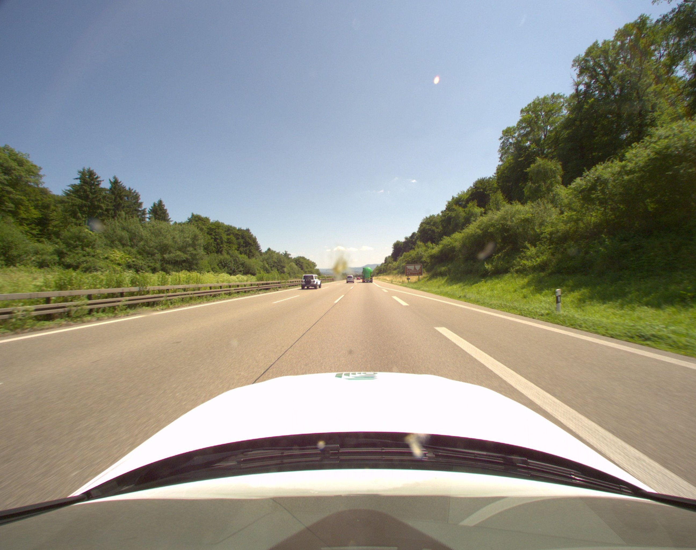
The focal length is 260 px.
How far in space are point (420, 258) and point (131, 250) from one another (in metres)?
55.1

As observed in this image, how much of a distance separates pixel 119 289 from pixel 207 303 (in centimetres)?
484

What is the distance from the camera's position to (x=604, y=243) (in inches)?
484

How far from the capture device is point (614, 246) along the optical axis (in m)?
12.1

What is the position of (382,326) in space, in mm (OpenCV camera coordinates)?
(881, 1577, 7803)

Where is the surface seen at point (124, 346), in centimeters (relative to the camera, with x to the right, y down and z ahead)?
(-526, 166, 598)

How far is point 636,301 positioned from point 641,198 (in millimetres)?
5851

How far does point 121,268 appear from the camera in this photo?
1681 inches

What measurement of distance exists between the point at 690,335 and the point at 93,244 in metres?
57.9

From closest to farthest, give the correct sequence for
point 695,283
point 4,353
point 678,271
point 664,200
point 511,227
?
point 4,353
point 695,283
point 678,271
point 664,200
point 511,227

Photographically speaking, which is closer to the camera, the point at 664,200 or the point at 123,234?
the point at 664,200

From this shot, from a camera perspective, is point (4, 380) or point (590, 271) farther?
point (590, 271)

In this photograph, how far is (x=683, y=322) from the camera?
6.86 meters

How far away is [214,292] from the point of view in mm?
18089

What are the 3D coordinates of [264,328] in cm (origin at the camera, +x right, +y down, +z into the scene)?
(-265, 165, 783)

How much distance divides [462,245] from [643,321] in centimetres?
2795

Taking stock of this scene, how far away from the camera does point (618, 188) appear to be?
13.4m

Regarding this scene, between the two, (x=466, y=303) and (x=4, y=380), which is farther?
(x=466, y=303)

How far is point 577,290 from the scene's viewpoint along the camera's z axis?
1204 cm

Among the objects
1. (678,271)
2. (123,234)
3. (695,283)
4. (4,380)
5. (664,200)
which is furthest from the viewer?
(123,234)

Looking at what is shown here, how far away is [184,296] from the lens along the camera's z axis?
15.0 m

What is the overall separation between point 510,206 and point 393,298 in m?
15.2

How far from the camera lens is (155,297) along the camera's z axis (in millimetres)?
12949
